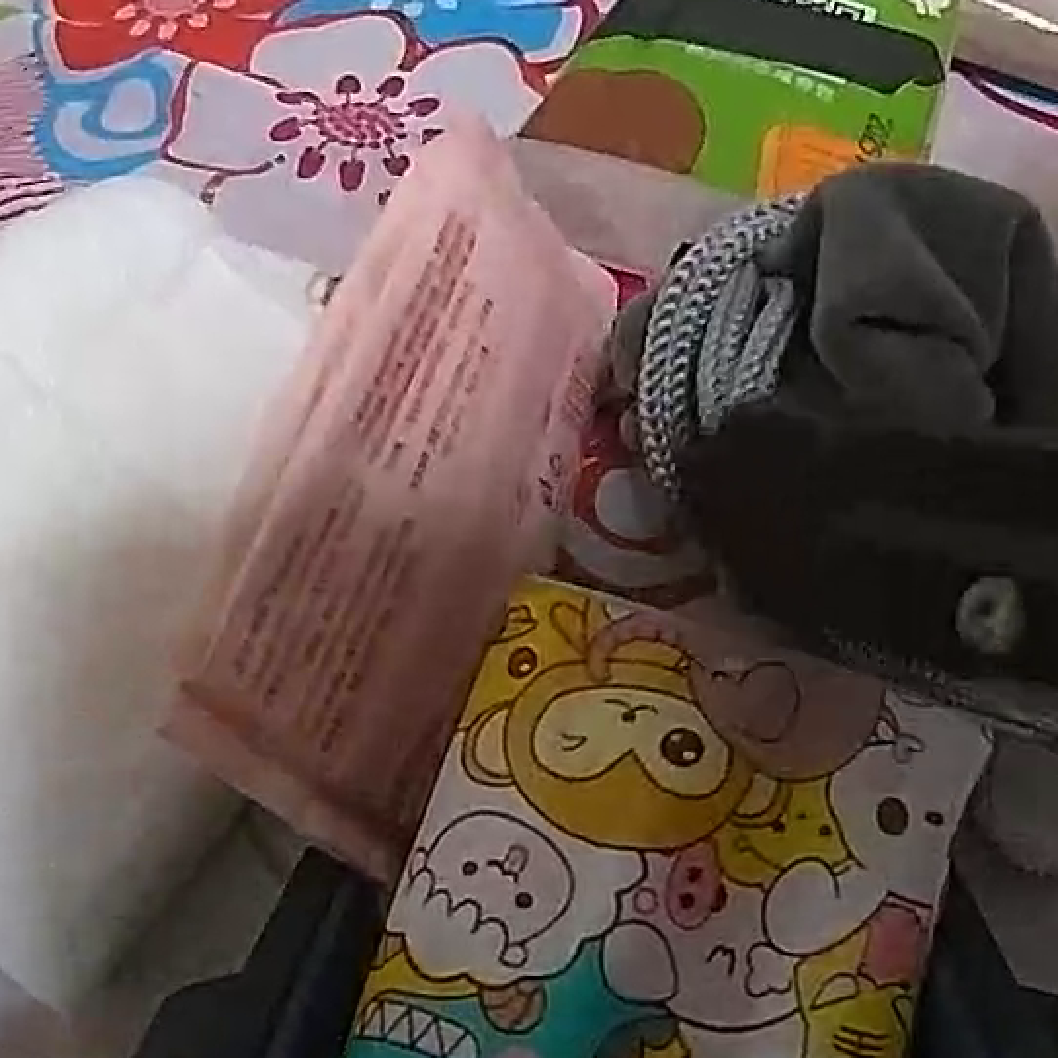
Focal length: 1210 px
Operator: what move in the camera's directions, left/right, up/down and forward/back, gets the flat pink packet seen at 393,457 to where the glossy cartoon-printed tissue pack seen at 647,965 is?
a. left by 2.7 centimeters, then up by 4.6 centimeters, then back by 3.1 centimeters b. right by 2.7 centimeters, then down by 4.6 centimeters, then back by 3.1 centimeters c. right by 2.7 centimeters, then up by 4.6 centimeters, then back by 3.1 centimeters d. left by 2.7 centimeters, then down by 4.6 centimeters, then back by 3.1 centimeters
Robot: b
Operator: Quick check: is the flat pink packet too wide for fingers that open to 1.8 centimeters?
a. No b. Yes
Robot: b
